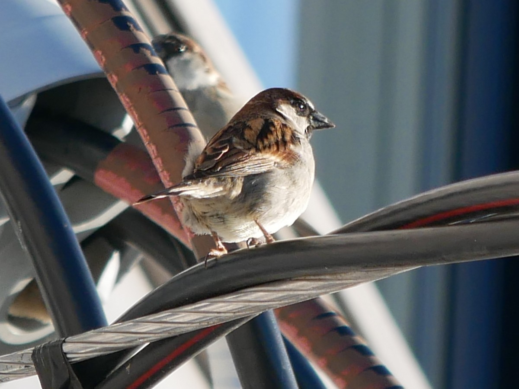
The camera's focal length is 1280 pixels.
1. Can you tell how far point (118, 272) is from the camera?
74.6 centimetres.
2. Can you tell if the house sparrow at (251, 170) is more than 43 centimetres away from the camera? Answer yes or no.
Yes.
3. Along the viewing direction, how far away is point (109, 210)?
73.6 centimetres.
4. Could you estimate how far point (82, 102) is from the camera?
74.2 centimetres.
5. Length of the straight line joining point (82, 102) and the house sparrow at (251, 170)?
17.9 centimetres.
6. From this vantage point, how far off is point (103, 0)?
61.1 centimetres.
